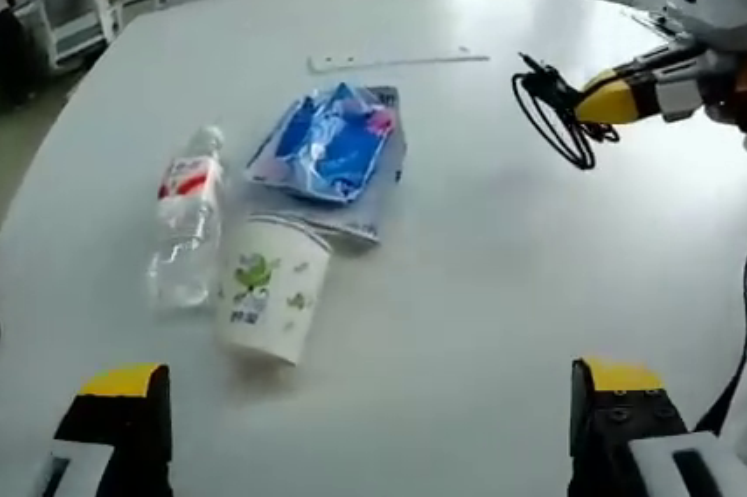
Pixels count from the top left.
Would a 0.03 metres slot accommodate the paper cup @ (273, 273) widthwise?
[A] Yes
[B] No
B
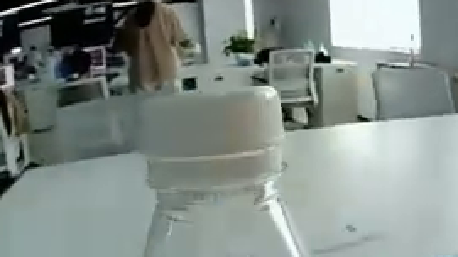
Would a 0.0076 metres slot accommodate the white cap @ (201, 139) widthwise?
[A] No
[B] Yes
A
